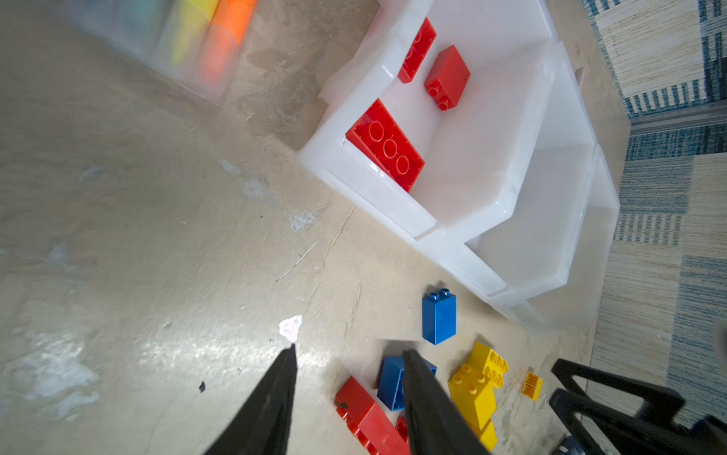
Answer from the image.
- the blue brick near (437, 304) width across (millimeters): 35
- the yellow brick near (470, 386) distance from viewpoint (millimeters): 265
